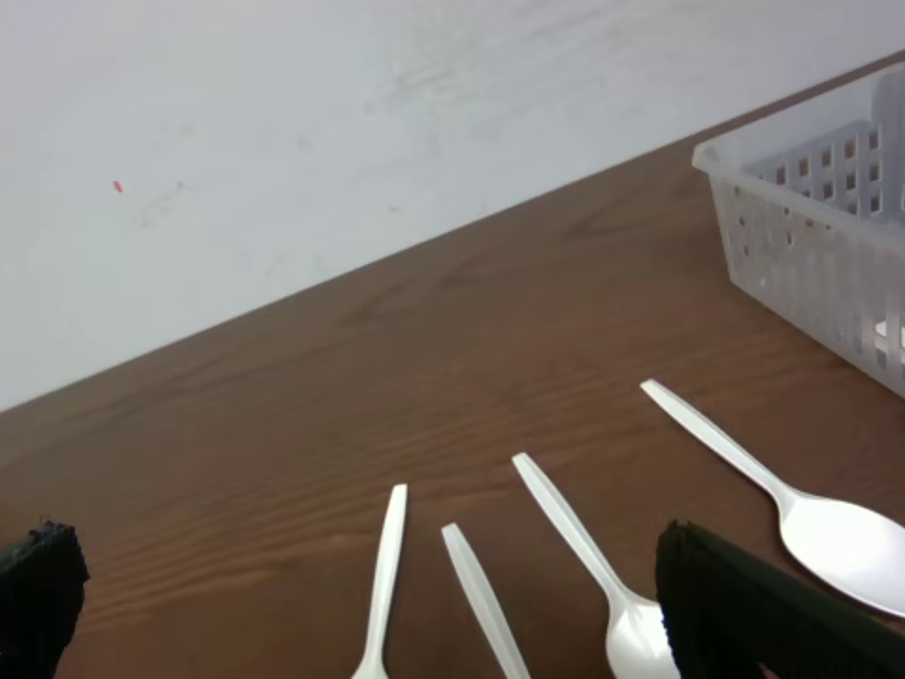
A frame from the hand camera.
Question: Which way to the spoon at pixel (855,547) from the tool tip, left or right?
Answer: right

Question: Which way to the white plastic utensil at pixel (477,587) from the tool tip, left or right?
Answer: right

Question: Which way to the white perforated basket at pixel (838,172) from the tool tip, left or right?
Answer: right

Question: in gripper frame, up/down to the white perforated basket? (Unit: mm) A rough figure will do.
Answer: up: 5

Question: what's the forward distance to the white plastic utensil at pixel (477,587) from the fingertips along the approach axis
(Unit: mm) A rough figure will do.
Answer: 127

